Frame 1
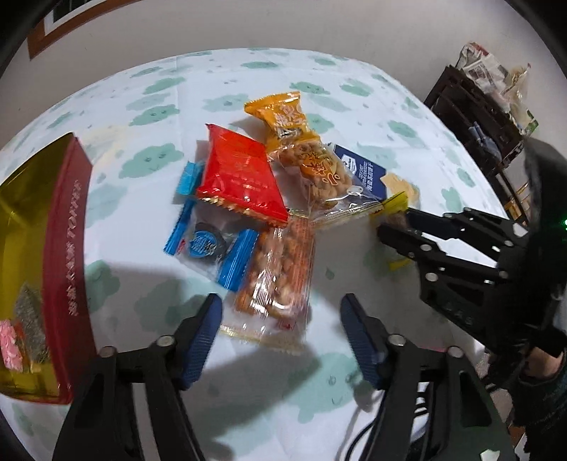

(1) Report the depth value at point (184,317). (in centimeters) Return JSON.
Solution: {"estimate_cm": 12.9}
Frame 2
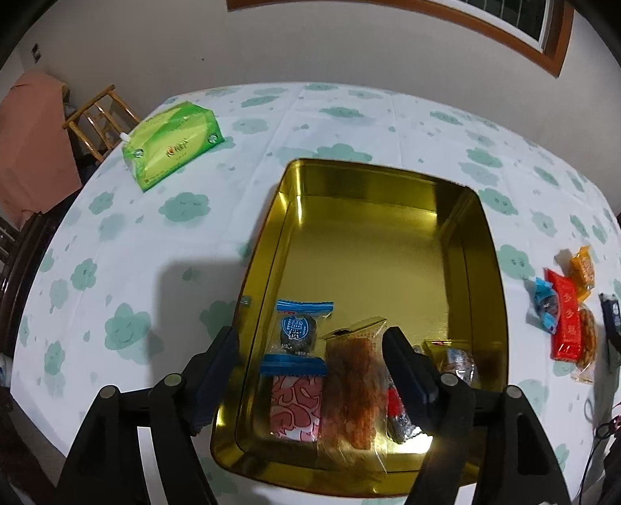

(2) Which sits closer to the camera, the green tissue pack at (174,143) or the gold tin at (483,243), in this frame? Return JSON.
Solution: {"estimate": "gold tin"}
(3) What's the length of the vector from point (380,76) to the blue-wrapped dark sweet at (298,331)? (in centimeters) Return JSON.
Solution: {"estimate_cm": 108.3}
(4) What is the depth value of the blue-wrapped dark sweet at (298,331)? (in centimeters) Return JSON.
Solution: {"estimate_cm": 15.4}
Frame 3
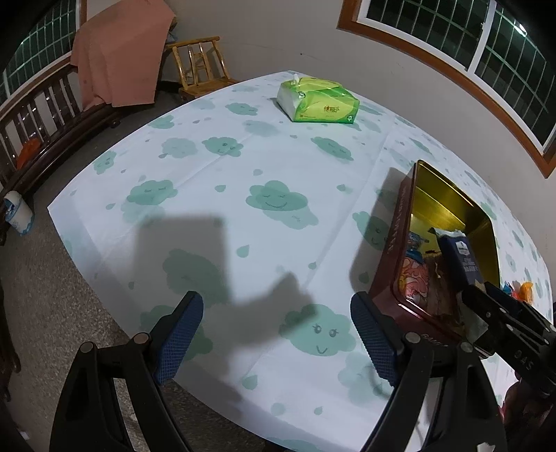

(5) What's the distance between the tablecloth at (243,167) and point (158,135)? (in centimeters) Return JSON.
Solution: {"estimate_cm": 17.4}
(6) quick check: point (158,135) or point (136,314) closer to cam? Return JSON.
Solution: {"estimate": "point (136,314)"}
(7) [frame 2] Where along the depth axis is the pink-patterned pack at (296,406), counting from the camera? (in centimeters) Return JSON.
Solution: {"estimate_cm": 12.6}
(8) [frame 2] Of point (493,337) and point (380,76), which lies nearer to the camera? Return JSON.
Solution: {"estimate": "point (493,337)"}
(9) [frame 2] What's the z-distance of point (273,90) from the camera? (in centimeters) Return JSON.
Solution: {"estimate_cm": 41.1}
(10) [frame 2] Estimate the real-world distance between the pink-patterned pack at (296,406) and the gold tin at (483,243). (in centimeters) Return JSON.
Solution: {"estimate_cm": 18.8}
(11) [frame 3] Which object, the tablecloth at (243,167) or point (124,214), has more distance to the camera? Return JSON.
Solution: {"estimate": "tablecloth at (243,167)"}
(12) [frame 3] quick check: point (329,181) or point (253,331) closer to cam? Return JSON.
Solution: {"estimate": "point (253,331)"}
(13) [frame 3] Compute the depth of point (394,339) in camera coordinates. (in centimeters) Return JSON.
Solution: {"estimate_cm": 6.8}
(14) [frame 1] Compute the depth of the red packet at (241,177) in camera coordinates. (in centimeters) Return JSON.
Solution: {"estimate_cm": 13.1}
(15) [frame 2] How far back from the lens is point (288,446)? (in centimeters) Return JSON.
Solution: {"estimate_cm": 13.1}
